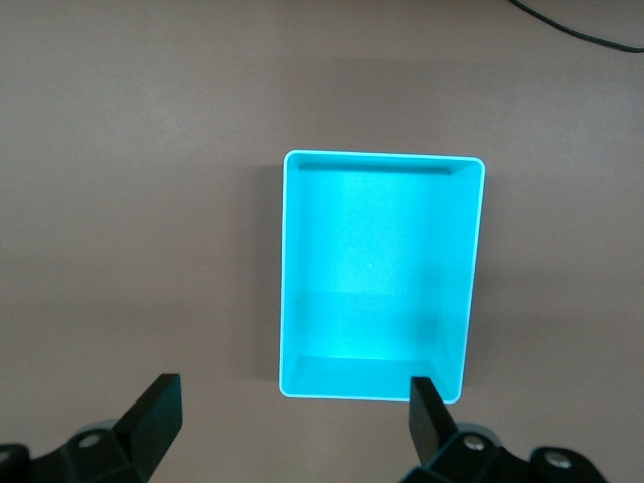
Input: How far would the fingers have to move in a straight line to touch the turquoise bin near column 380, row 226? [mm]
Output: About 422 mm straight-line.
